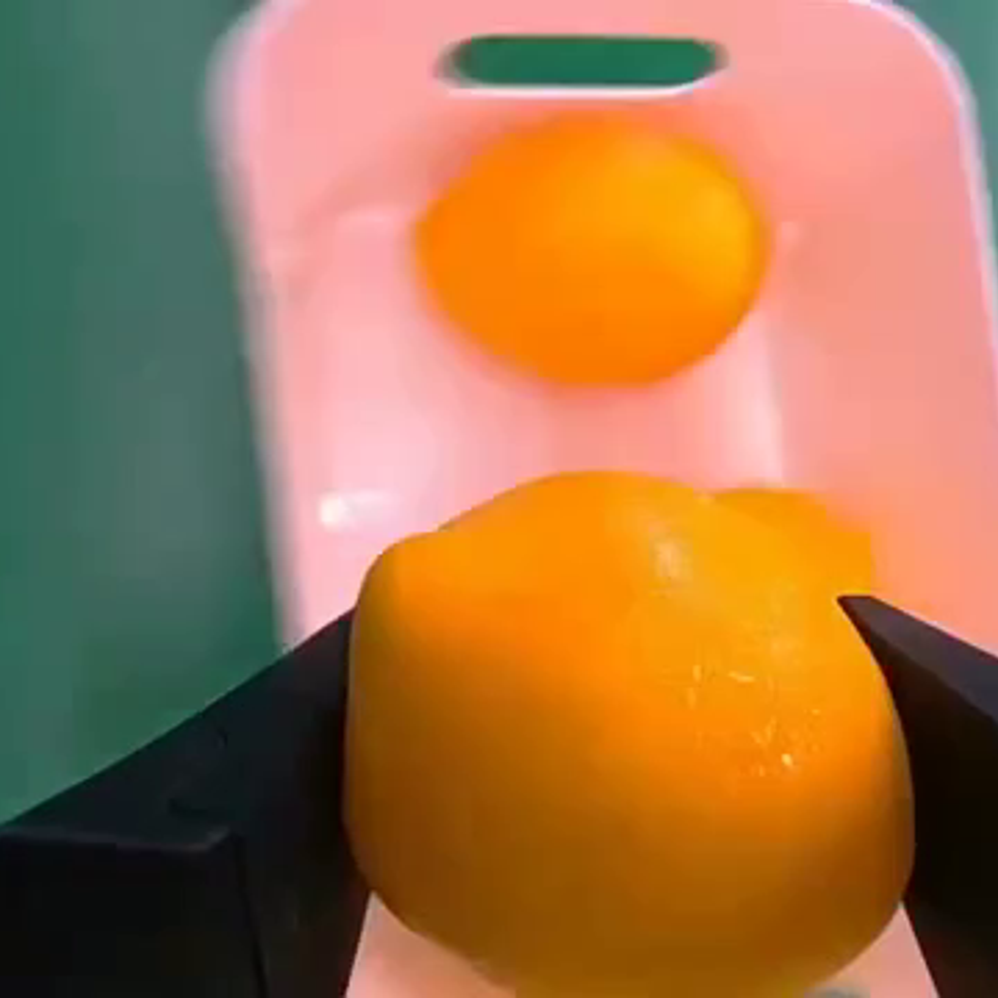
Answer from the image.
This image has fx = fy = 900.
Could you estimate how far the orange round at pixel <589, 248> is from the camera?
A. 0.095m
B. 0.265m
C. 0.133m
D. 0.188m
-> D. 0.188m
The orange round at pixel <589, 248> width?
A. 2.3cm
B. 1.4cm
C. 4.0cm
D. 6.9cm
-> D. 6.9cm
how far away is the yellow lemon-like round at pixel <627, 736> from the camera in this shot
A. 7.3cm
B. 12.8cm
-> A. 7.3cm
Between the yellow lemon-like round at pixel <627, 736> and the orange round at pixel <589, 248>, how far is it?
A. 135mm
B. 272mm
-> A. 135mm
